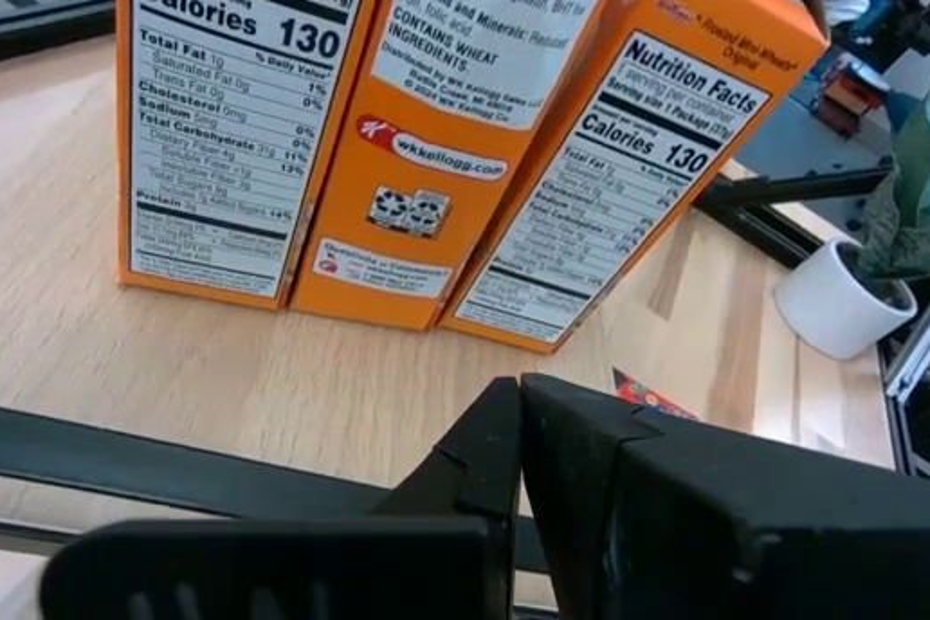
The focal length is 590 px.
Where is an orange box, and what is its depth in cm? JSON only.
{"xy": [238, 40], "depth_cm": 10.8}
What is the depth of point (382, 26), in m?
0.108
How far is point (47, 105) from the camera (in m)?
0.387
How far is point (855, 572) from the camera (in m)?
0.036
